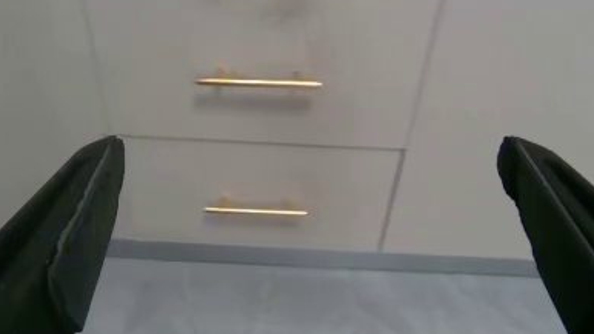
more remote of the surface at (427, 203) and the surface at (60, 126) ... surface at (427, 203)
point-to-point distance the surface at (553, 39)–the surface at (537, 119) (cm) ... 12
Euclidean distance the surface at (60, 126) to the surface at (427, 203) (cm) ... 54
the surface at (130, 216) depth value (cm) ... 79
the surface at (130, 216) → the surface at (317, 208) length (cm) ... 30
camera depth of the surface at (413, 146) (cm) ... 69
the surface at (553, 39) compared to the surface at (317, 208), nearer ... surface at (553, 39)
